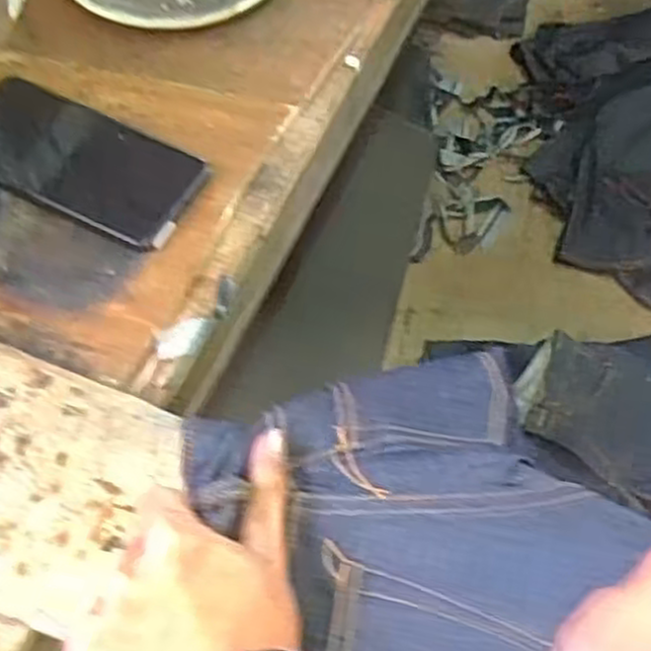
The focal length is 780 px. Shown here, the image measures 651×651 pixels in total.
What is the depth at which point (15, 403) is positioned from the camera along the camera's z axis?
441mm

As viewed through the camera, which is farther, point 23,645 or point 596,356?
point 596,356

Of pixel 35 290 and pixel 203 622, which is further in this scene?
pixel 35 290

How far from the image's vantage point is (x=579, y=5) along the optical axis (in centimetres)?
188.9

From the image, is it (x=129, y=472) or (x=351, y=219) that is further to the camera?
(x=351, y=219)

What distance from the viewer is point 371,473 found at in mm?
404

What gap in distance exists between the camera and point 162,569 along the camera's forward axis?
327 millimetres

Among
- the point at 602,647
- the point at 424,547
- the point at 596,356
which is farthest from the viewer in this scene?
the point at 596,356

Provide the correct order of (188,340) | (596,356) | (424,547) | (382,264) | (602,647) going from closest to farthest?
(602,647) < (424,547) < (188,340) < (596,356) < (382,264)

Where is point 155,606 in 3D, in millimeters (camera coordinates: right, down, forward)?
(-71, 118, 326)

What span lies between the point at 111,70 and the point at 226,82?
0.268 ft

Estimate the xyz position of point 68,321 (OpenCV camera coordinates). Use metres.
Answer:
(-0.151, -0.001, 0.484)

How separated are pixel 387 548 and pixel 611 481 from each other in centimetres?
80.5

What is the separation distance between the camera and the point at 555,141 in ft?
5.328

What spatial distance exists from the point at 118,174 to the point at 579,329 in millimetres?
1115

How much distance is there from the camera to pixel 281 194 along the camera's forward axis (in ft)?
1.757

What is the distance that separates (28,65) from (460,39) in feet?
4.445

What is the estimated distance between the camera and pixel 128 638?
12.93 inches

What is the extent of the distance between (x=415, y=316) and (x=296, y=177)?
0.921m

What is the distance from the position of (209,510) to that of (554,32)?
1.699 metres

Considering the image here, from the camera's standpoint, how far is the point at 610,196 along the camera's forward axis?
1.498 metres

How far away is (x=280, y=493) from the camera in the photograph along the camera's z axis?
387 millimetres

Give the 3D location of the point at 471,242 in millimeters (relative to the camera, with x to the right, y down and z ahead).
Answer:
(289, -161, 1518)
